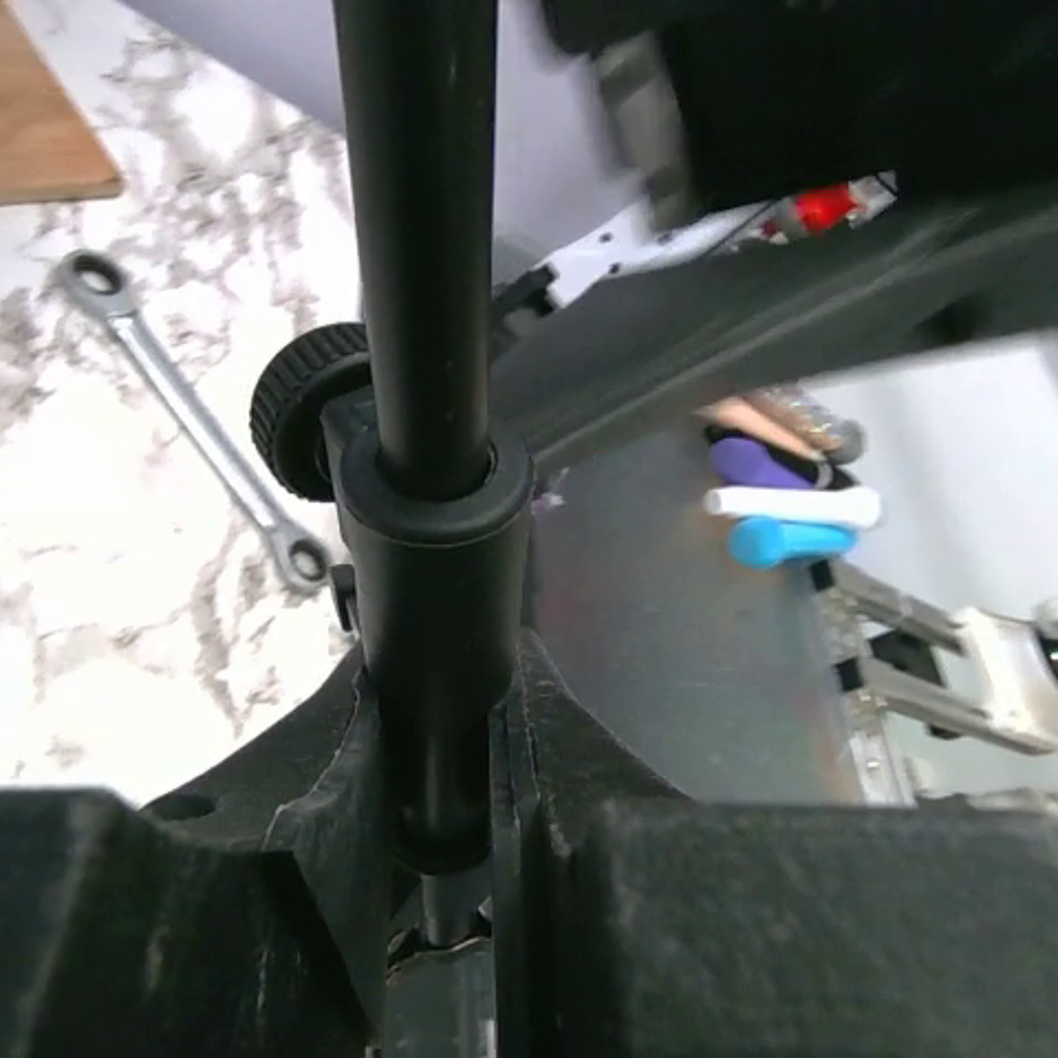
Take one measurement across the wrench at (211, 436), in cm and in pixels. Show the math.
True size ≈ 23.4 cm
Edges: (73, 254), (323, 584)
Apparent size = √((323 - 73)² + (584 - 254)²) = 414 px
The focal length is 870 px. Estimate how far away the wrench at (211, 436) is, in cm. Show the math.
Depth = focal length · true size / apparent size = 870 · 23.4 / 414 = 49.2 cm
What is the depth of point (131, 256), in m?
0.52
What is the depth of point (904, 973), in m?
0.03
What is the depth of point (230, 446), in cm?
49.6
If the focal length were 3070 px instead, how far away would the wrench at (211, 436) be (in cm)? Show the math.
Depth = focal length · true size / apparent size = 3070 · 23.4 / 414 = 173.5 cm
